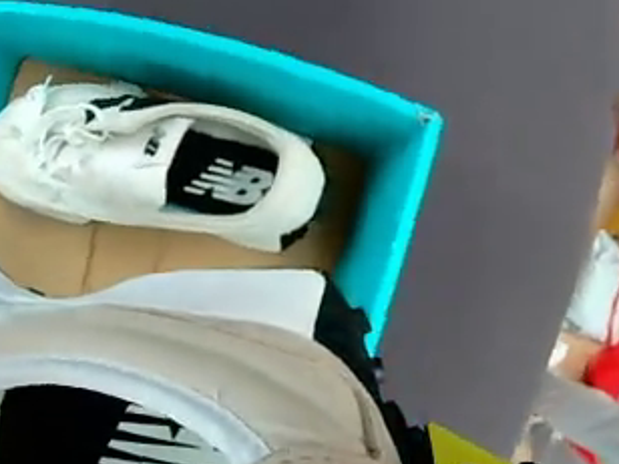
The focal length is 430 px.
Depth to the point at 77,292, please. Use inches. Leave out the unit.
13.1
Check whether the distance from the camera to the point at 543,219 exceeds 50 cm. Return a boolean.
false
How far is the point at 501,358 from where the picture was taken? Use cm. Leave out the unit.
36.8
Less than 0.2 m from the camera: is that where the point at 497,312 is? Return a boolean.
false
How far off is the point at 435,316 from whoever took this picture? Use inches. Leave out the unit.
14.2
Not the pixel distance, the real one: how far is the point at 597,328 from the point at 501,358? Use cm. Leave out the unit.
107.5
